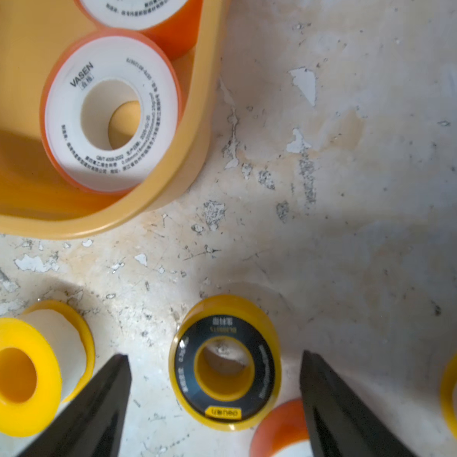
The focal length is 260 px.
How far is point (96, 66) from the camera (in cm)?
11.7
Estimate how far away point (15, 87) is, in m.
0.15
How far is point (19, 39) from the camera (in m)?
0.15
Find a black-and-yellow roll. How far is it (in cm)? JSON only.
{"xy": [227, 402], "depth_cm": 12.2}
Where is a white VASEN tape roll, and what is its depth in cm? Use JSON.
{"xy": [113, 69], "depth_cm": 11.6}
